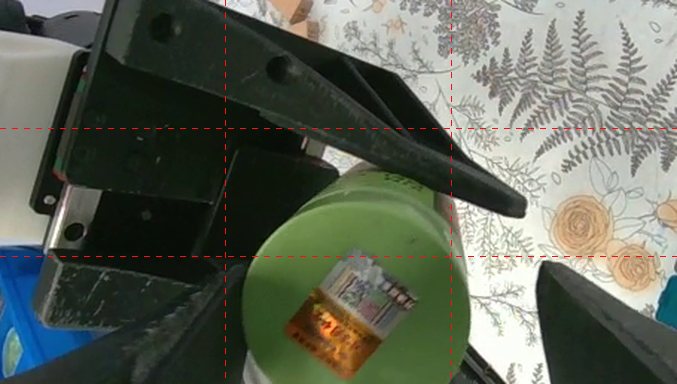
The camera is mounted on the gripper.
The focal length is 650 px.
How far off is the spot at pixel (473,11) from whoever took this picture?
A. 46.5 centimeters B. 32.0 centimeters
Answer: A. 46.5 centimeters
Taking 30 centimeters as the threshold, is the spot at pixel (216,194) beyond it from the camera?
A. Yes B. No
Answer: B. No
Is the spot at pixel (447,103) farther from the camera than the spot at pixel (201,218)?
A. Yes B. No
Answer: A. Yes
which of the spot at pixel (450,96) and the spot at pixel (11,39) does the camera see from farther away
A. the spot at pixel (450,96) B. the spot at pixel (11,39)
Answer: A. the spot at pixel (450,96)
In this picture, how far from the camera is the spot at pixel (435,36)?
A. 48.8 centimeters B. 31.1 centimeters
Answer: A. 48.8 centimeters
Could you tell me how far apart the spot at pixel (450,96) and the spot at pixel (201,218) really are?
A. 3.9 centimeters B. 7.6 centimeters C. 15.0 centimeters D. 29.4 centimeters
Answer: D. 29.4 centimeters
